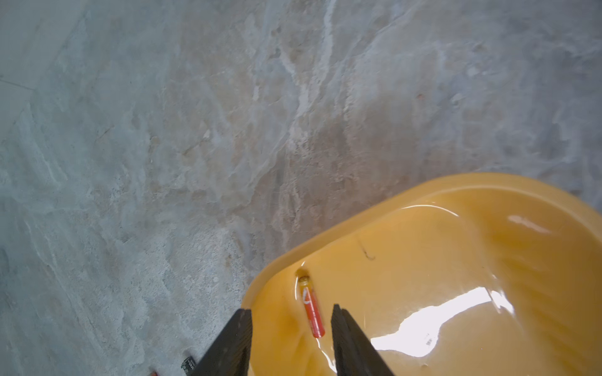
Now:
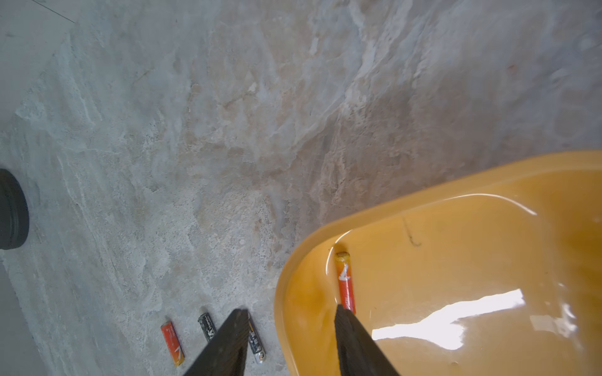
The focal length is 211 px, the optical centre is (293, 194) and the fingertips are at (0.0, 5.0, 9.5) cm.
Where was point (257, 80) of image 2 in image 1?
[211, 128]
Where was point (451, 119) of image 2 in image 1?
[380, 143]
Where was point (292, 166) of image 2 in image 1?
[252, 201]
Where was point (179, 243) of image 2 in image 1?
[155, 290]
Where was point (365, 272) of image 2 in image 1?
[330, 292]
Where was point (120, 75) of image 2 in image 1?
[82, 135]
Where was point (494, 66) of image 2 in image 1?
[406, 96]
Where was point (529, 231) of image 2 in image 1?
[461, 234]
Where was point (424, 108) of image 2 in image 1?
[357, 137]
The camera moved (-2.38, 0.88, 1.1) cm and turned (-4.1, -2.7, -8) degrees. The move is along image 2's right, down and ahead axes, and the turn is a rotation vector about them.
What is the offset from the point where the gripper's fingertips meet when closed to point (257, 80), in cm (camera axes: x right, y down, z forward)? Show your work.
Same point in image 1: (211, 128)
Lens distortion: small
With the camera's turn undone = (211, 128) rotated by (4.1, 2.7, 8) degrees = (231, 102)
Shift in x = 231 - 257 = -26 px
Pixels from centre = 231 - 293 = -62 px
Depth = (focal length · move right - pixels from centre · move ahead) / shift = (211 · (-2.38) - (-62) · 1.1) / (-26) = (-502.18 - (-68.2)) / (-26) = -433.98 / (-26) = 16.7 cm
Right of the camera ≈ -2.9 cm
Down from the camera ≈ -8.5 cm
From the fingertips = (right, down, depth) - fingertips = (-2.9, -8.5, 16.7) - (0.0, 5.0, 9.5) = (-2.9, -13.5, 7.2) cm
If I closed now, would that point be between the fingertips? no
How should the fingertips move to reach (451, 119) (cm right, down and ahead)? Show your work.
Same point in image 1: (380, 143)
Lens distortion: small
With the camera's turn undone = (380, 143) rotated by (4.1, 2.7, 8) degrees = (401, 139)
Shift in x = 401 - 451 = -50 px
Pixels from centre = 401 - 293 = 108 px
Depth = (focal length · move right - pixels from centre · move ahead) / shift = (211 · (-2.38) - 108 · 1.1) / (-50) = (-502.18 - 118.8) / (-50) = -620.98 / (-50) = 12.4 cm
Right of the camera ≈ 9.3 cm
Down from the camera ≈ -4.2 cm
From the fingertips = (right, down, depth) - fingertips = (9.3, -4.2, 12.4) - (0.0, 5.0, 9.5) = (9.3, -9.2, 2.9) cm
If I closed now, would that point be between the fingertips? no
